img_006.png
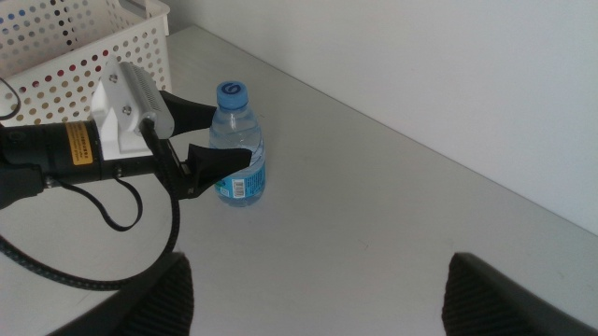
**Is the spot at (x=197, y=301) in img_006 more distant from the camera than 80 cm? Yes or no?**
no

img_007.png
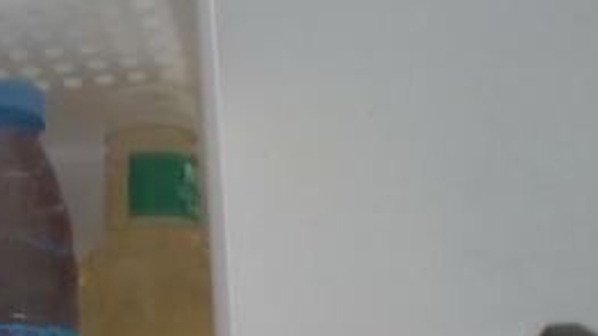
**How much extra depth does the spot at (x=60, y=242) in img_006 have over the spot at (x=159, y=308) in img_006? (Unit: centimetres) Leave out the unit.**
39.3

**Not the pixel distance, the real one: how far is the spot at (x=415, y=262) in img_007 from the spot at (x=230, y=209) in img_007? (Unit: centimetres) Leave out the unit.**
8.2

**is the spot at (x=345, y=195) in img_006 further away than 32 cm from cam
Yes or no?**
yes

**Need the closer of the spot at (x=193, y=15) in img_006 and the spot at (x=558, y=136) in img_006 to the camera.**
spot at (x=558, y=136) in img_006

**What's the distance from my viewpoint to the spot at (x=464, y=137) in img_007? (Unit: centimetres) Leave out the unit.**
45.6

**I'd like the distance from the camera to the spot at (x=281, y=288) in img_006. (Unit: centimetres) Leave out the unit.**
46.3

